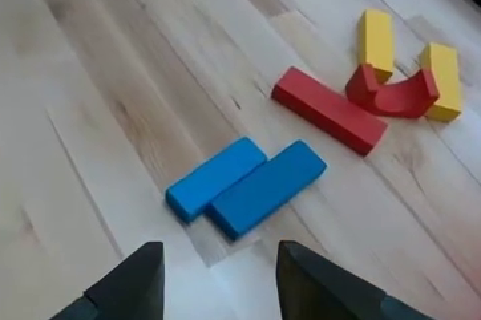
Width of the long red block at pixel (x=320, y=105) please. Give it in inches. Digits only. Answer: 1.2
From where this photo was taken, how far away is the long red block at pixel (x=320, y=105) in inches? Digits only. Answer: 13.4
The long red block at pixel (x=320, y=105) — real length in inches? Digits only. Answer: 3.5
So how far away from us is the yellow block at pixel (x=439, y=59) in this picture in inches? Digits only. Answer: 14.9
At what distance from the camera does the blue block at pixel (x=226, y=169) appear in inches? Digits only. Answer: 11.9
